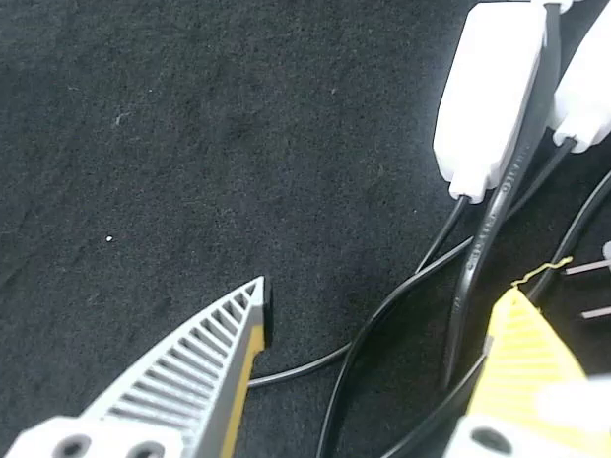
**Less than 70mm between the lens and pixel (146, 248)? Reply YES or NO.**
NO

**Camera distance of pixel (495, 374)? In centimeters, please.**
10.3

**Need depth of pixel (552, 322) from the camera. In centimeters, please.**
13.7

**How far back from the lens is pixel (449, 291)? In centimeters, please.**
14.5

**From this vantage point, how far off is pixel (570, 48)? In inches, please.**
6.0

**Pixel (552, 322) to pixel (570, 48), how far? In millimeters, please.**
91

